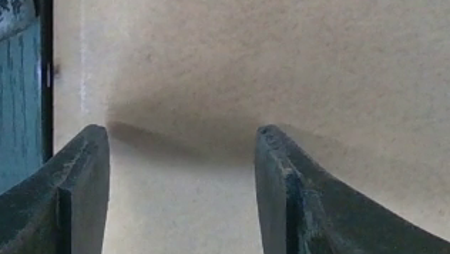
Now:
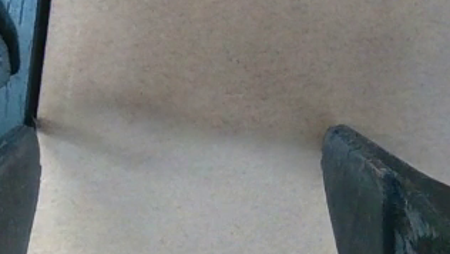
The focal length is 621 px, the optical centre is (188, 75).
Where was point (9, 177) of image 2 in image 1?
on the gripper
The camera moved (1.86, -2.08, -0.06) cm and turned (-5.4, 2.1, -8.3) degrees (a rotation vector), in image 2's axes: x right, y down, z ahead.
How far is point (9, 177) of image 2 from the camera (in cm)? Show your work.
Same point in image 1: it moves with the camera, so can't triangulate
Estimated depth ≈ 12.3 cm
